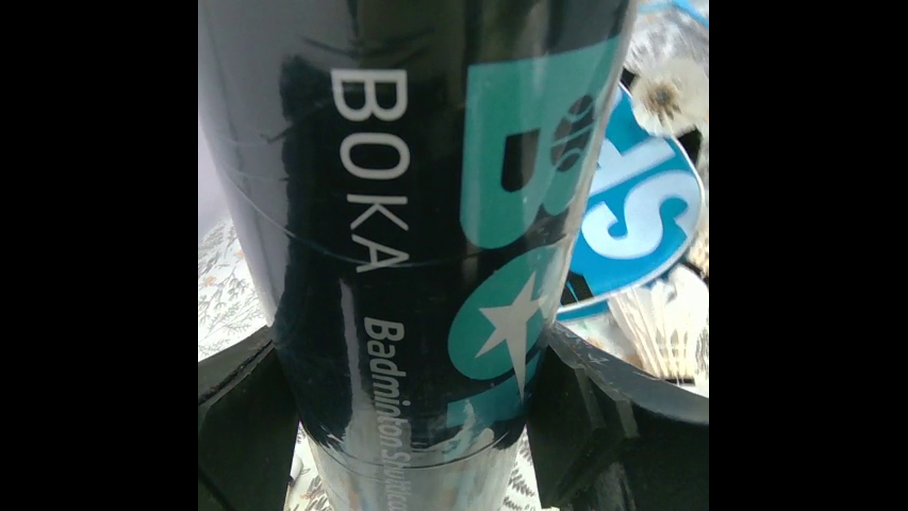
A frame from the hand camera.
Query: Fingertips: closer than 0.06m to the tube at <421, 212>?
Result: no
